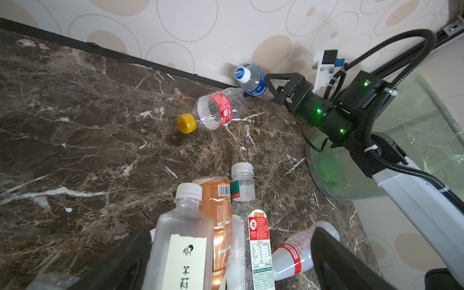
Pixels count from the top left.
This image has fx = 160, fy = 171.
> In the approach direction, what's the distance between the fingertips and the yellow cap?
18.6 cm.
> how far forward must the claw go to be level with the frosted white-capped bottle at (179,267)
1.7 cm.
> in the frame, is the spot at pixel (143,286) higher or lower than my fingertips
Lower.
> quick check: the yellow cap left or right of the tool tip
Left.
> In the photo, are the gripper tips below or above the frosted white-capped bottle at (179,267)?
Above.
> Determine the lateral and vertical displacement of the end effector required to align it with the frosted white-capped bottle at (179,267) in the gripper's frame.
Left by 4.1 cm, then down by 5.8 cm.
